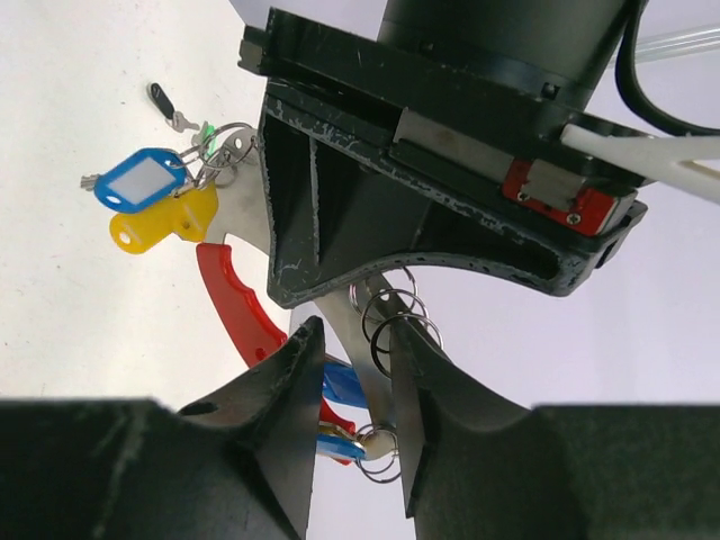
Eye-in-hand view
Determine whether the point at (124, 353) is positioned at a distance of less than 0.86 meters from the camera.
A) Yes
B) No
A) Yes
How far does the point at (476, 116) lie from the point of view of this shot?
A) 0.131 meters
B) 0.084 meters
B) 0.084 meters
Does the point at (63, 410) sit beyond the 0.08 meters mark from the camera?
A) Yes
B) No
B) No
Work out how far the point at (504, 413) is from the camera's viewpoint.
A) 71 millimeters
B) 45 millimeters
A) 71 millimeters
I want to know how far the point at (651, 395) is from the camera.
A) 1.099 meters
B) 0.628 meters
B) 0.628 meters
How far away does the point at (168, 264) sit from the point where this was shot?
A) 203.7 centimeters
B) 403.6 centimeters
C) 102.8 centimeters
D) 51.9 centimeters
D) 51.9 centimeters
